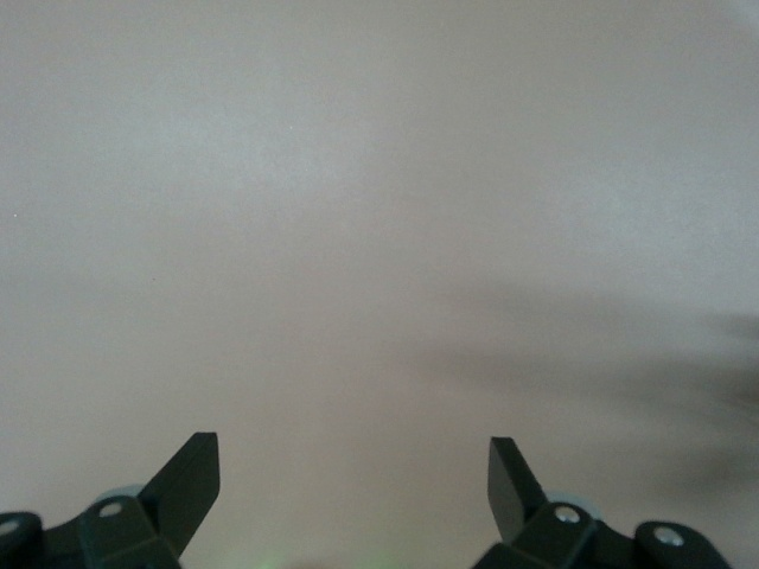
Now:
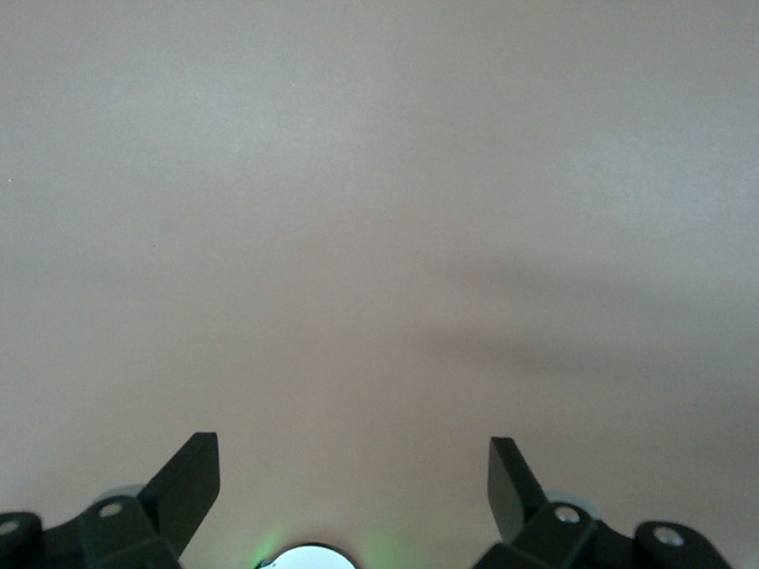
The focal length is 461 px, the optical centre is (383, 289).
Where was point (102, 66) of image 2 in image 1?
[108, 110]
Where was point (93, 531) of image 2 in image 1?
on the gripper
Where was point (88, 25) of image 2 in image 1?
[96, 72]
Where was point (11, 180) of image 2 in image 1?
[15, 216]
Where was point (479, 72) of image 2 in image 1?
[467, 116]
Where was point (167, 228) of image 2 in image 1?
[167, 262]
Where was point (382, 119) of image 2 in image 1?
[375, 159]
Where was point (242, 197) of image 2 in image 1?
[240, 232]
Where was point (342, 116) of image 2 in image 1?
[337, 157]
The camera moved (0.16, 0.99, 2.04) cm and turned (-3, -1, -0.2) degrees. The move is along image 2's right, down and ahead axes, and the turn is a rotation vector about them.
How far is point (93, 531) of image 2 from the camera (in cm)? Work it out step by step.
In image 1: it moves with the camera, so can't triangulate
Depth ≈ 9.7 cm
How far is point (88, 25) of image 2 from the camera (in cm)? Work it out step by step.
In image 1: (96, 72)
Lens distortion: small
Corrected for the turn = (96, 72) rotated by (3, 1, 0.2) degrees = (100, 43)
Shift in y = 43 - 25 = 18 px
Pixels from centre = 43 - 289 = -246 px
Depth = (focal length * move down - pixels from centre * move ahead) / shift = (461 * 0.99 - (-246) * 2.04) / 18 = (456.39 - (-501.84)) / 18 = 958.23 / 18 = 53.2 cm
